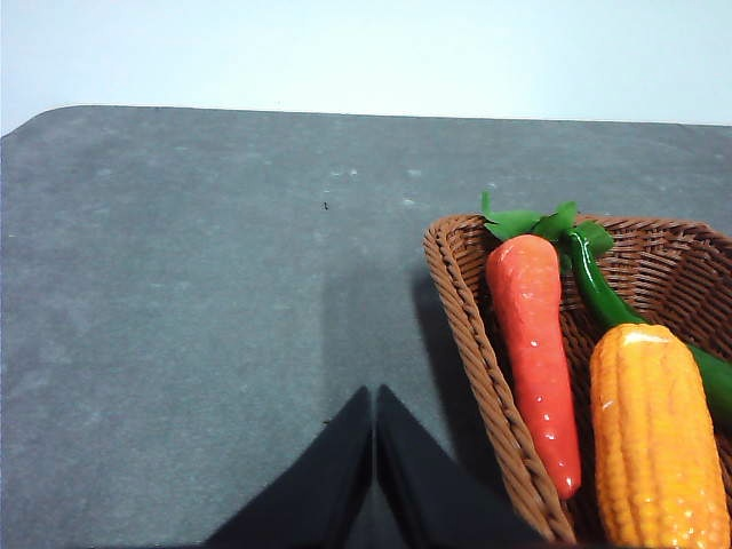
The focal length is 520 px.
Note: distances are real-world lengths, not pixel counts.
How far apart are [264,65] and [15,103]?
0.326 m

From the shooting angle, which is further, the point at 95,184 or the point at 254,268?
the point at 95,184

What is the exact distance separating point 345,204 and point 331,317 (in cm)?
17.1

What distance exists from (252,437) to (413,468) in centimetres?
19.1

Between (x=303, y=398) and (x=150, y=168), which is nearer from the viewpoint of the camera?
(x=303, y=398)

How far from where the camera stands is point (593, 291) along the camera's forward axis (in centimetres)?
30.9

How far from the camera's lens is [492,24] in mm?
671

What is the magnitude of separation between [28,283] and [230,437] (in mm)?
203

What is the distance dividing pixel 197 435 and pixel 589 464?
0.602ft

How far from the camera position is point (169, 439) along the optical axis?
0.254 meters

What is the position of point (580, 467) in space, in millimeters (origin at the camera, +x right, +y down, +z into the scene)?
(85, 82, 222)

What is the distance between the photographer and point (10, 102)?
0.671m

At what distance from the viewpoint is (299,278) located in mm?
377

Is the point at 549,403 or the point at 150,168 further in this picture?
the point at 150,168

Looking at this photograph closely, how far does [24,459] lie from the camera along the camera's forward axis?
0.784 ft

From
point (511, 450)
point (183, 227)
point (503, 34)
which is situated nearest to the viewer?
point (511, 450)

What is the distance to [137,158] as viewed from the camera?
1.779 ft

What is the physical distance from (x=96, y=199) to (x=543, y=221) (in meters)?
0.377

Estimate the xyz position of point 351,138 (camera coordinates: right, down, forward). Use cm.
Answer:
(-3.6, -16.6, 63.8)

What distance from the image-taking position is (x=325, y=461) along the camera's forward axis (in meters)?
0.089

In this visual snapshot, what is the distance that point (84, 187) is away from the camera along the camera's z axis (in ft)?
1.566

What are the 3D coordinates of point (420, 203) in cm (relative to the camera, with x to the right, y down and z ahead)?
(3.8, -6.8, 49.7)

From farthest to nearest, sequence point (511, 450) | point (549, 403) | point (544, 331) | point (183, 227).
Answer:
point (183, 227)
point (544, 331)
point (549, 403)
point (511, 450)
